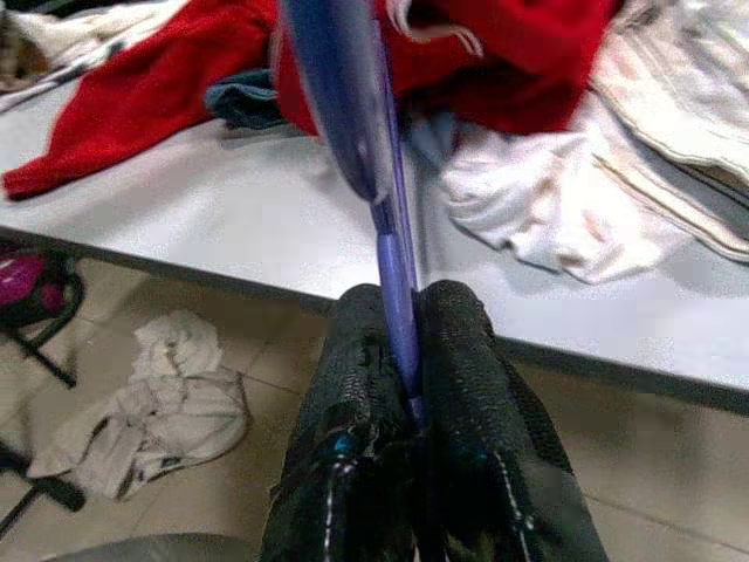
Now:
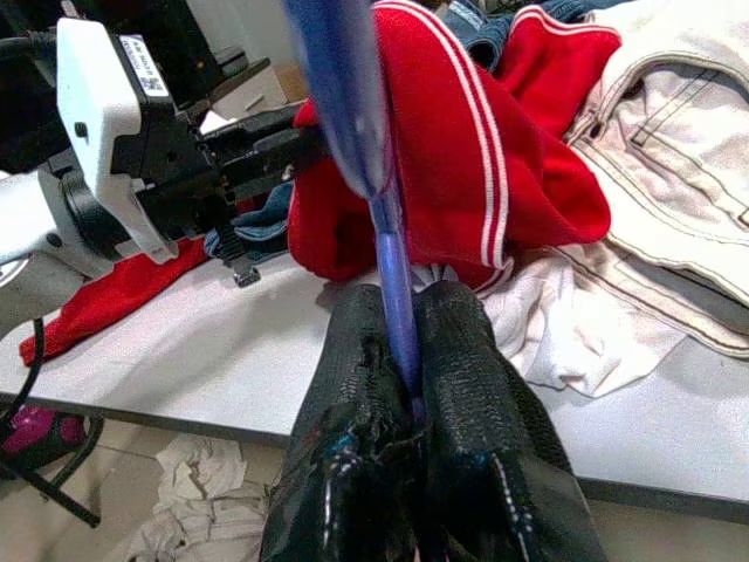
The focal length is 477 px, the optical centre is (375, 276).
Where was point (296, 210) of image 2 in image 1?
hidden
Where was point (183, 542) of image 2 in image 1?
[154, 412]
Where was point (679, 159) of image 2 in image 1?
[732, 56]
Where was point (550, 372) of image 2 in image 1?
[549, 256]
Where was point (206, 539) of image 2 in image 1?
[177, 411]
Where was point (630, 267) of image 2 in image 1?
[650, 168]
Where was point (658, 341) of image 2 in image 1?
[664, 238]
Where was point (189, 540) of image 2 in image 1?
[160, 410]
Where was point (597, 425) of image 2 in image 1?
[587, 308]
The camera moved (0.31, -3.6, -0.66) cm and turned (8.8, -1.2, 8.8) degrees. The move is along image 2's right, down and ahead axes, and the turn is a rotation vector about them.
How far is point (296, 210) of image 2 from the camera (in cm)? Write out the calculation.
Same point in image 1: hidden, so can't triangulate
Estimated depth ≈ 28.1 cm
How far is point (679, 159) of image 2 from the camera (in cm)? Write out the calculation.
Same point in image 1: (732, 56)
Lens distortion: small
With the camera's turn undone = (732, 56) rotated by (-8.8, 1.2, -8.8) degrees = (693, 88)
Shift in y = 88 - 159 = -71 px
Pixels from centre = 88 - 276 = -188 px
Depth = (focal length × move down - pixels from centre × move ahead) / shift = (477 × (-3.6) - (-188) × (-0.66)) / (-71) = (-1717.2 - 124.08) / (-71) = -1841.28 / (-71) = 25.9 cm
